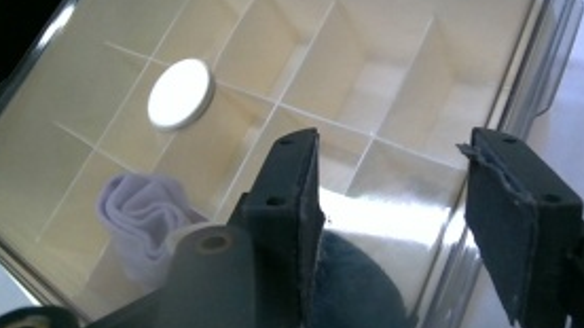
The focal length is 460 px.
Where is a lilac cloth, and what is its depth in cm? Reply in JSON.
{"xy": [144, 210], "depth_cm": 20.2}
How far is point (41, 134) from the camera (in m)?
0.296
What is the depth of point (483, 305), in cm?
19.4
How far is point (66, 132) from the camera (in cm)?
30.1
